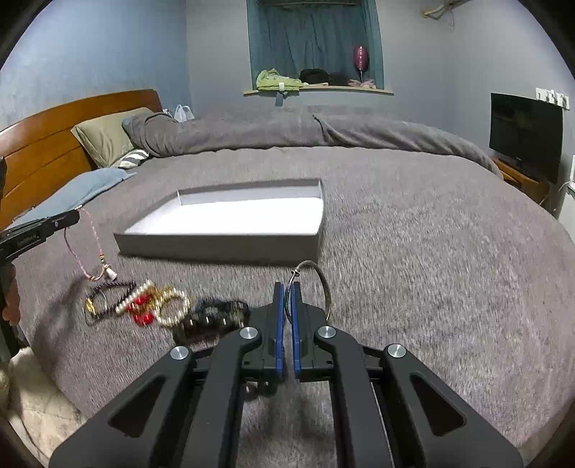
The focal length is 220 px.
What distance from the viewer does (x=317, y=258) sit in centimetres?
21.6

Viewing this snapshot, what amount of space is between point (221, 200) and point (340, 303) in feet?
1.02

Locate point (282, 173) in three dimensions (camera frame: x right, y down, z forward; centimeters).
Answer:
(-0.5, -15.4, 53.2)

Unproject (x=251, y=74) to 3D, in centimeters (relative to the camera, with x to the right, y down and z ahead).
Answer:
(-36.0, -175.2, 191.5)

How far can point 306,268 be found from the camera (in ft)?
0.71

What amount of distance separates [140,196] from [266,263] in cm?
51.4

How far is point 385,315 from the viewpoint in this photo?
0.16 m

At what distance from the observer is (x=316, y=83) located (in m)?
1.96

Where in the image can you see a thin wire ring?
[316, 284]

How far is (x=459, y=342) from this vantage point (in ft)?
0.43

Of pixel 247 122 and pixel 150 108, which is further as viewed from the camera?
pixel 150 108

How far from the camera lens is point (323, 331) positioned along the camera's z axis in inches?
3.19

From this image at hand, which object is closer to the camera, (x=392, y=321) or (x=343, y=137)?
(x=392, y=321)

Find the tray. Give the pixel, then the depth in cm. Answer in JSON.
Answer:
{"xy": [219, 245], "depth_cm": 22.3}

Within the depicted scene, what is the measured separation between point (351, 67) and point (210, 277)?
3.10 m

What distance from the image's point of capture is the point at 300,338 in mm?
81

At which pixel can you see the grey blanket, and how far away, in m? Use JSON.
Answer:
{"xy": [431, 269], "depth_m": 0.190}

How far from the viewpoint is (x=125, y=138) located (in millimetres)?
958

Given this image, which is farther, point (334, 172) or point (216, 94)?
point (216, 94)

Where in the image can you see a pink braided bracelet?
(91,248)

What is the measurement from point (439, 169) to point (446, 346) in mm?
567
